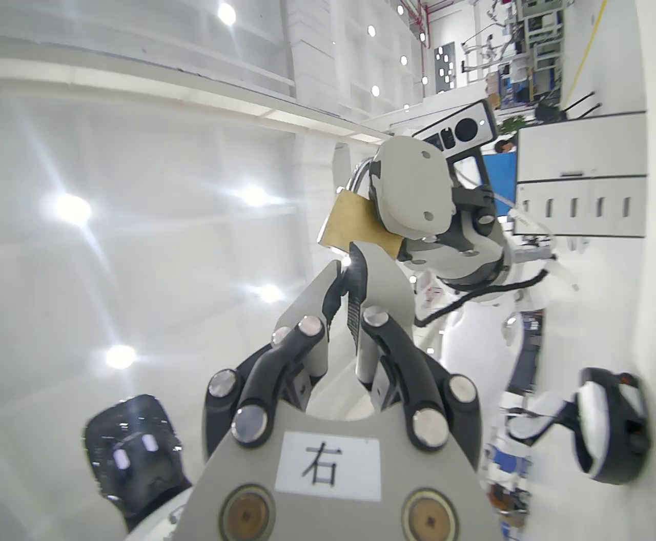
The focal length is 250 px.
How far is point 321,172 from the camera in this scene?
14.687 feet

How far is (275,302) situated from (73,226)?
2.59 metres

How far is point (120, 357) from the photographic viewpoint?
250.6 cm

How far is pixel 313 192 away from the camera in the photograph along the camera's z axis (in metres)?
4.38

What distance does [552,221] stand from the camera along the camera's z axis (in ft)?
4.49

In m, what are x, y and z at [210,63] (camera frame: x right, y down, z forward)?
(-1.516, -2.482, 2.968)

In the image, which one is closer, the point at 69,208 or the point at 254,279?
the point at 69,208

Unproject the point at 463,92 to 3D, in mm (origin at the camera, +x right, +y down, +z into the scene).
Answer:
(2719, -3267, 4665)

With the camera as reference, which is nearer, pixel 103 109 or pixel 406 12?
pixel 103 109

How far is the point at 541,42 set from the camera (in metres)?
3.51

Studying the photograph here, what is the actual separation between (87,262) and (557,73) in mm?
7157

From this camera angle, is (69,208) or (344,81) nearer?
(69,208)

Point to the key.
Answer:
(347, 261)

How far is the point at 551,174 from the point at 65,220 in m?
3.96

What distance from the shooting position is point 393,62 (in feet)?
18.90

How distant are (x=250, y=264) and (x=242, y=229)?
52.2 cm

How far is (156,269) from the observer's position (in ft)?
9.03

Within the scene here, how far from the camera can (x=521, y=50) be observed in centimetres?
380.0
